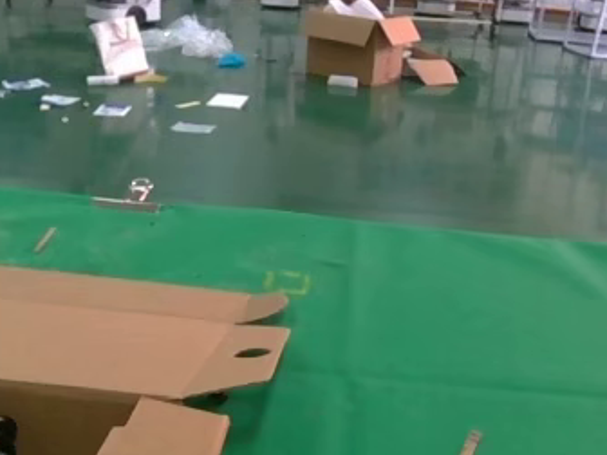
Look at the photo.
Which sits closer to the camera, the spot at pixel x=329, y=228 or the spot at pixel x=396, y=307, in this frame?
The spot at pixel x=396, y=307

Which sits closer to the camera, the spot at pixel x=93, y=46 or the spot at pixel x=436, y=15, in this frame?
The spot at pixel x=93, y=46

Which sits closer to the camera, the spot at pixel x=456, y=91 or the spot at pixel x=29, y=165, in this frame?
The spot at pixel x=29, y=165

